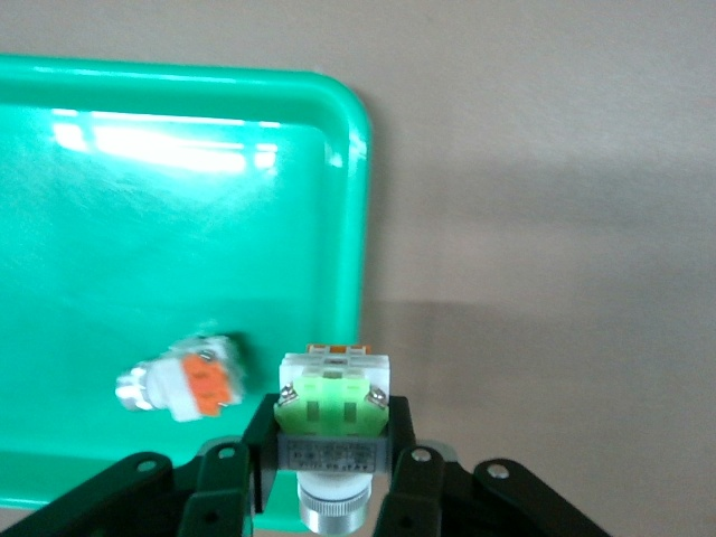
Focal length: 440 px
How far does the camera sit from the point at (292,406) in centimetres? 13.8
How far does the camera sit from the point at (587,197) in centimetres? 22.9
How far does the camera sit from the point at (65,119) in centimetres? 22.5
